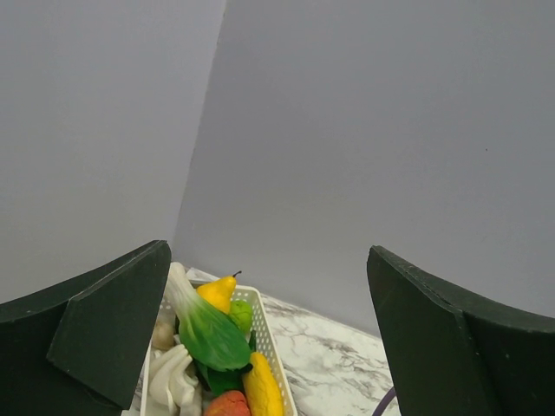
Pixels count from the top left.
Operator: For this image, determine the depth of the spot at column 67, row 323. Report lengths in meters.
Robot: 0.079 meters or so.
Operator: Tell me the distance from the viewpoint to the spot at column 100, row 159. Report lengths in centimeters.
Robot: Close to 43.4 centimeters.
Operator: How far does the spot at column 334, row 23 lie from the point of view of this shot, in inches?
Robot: It's about 24.6 inches away.
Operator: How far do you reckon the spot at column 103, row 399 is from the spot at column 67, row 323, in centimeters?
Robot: Straight line: 3.2 centimeters.
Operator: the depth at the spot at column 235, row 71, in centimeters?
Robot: The camera is 68.6 centimeters from the spot at column 235, row 71.
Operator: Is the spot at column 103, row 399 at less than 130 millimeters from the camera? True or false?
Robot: True
